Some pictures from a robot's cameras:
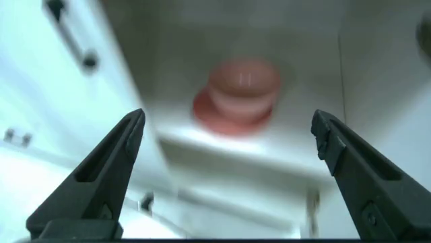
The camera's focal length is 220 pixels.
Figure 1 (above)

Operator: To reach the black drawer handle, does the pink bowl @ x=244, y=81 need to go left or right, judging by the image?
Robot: left
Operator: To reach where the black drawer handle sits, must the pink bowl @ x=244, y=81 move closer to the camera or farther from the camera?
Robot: closer
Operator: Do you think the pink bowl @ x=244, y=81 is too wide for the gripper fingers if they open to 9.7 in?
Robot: No
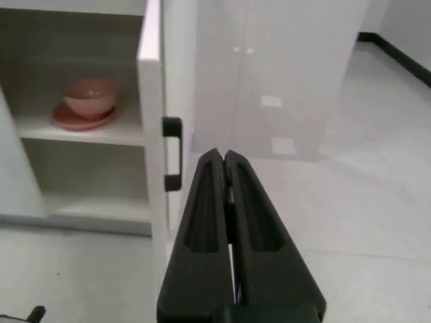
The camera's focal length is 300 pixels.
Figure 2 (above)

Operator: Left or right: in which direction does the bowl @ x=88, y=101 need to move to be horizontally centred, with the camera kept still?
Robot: right
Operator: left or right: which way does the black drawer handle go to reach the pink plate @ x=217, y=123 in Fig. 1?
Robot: right
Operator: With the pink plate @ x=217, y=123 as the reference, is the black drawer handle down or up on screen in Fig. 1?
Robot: up
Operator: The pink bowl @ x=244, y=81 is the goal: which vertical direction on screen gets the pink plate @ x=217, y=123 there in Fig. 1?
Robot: up
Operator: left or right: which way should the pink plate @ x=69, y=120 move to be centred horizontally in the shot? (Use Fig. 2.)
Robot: right
